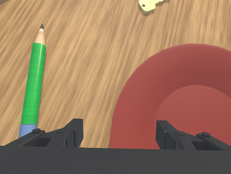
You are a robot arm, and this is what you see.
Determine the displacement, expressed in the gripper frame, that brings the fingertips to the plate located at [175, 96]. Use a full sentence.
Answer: Getting the fingertips onto the plate requires moving 5.9 cm right, 2.0 cm up and 3.3 cm forward.
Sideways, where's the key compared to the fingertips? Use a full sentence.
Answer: The side offset from the fingertips to the key works out to 3.7 cm right.
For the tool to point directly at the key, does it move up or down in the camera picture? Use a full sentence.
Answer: As shown by the wrist cam, the gripper reaches the key in aim by moving up.
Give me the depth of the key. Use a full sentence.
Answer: Seen from the camera, the key lies at a depth of 17.0 cm.
